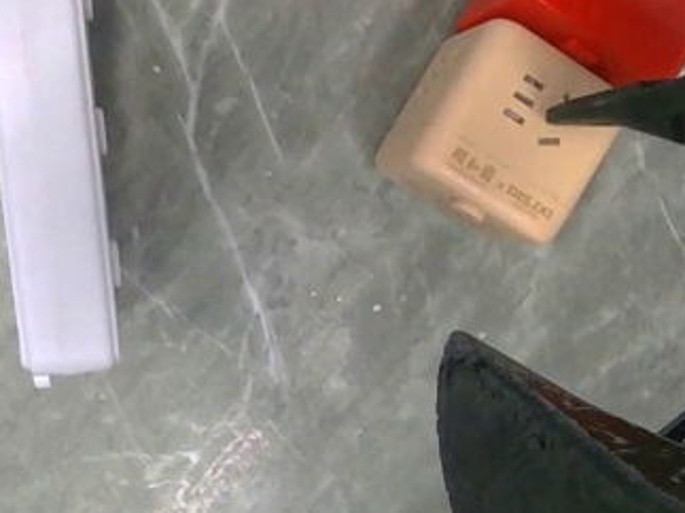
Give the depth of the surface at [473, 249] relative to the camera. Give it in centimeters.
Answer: Close to 37.3 centimeters.
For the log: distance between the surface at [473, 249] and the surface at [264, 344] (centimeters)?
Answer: ~9.1 centimeters
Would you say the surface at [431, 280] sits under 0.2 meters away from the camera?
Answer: No.
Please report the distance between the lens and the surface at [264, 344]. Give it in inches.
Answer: Maybe 14.3 inches.
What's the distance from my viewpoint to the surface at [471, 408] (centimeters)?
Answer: The depth is 13.3 centimeters.
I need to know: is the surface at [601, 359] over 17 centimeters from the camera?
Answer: Yes.
